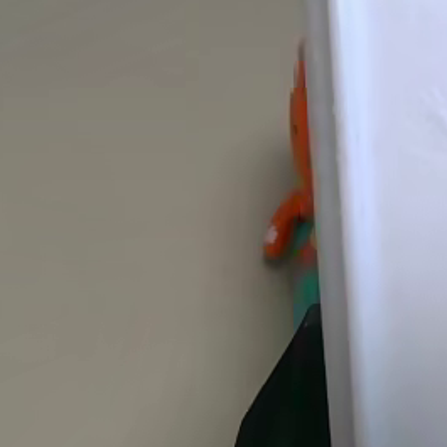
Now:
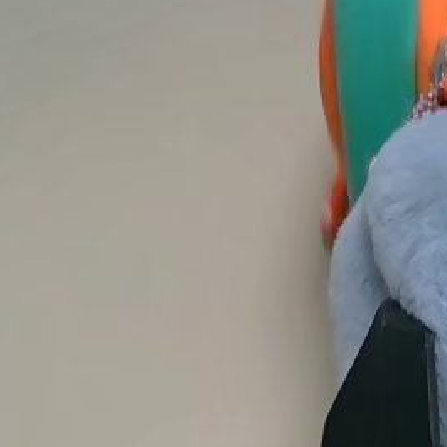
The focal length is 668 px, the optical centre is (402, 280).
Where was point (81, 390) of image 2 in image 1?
[7, 310]
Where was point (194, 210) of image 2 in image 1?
[129, 173]
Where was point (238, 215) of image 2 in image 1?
[168, 183]
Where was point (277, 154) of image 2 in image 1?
[211, 136]
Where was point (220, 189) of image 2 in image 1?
[155, 159]
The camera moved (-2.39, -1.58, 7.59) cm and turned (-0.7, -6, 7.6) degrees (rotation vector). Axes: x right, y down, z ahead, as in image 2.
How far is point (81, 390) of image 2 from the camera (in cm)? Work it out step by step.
Same point in image 1: (7, 310)
Lens distortion: small
Without the rotation = (7, 310) rotated by (0.7, 6, -7.6) degrees = (103, 345)
Parallax in y = 345 - 390 = -45 px
Pixels from centre = 345 - 280 = 65 px
Depth = (focal length * move down - pixels from centre * move ahead) / parallax = (668 * (-1.58) - 65 * 7.59) / (-45) = (-1055.44 - 493.35) / (-45) = -1548.79 / (-45) = 34.4 cm
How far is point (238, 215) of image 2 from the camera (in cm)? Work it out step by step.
Same point in image 1: (168, 183)
Lens distortion: small
Without the rotation = (168, 183) rotated by (0.7, 6, -7.6) degrees = (233, 204)
Parallax in y = 204 - 215 = -11 px
Pixels from centre = 204 - 280 = -76 px
Depth = (focal length * move down - pixels from centre * move ahead) / parallax = (668 * (-1.58) - (-76) * 7.59) / (-11) = (-1055.44 - (-576.84)) / (-11) = -478.6 / (-11) = 43.5 cm
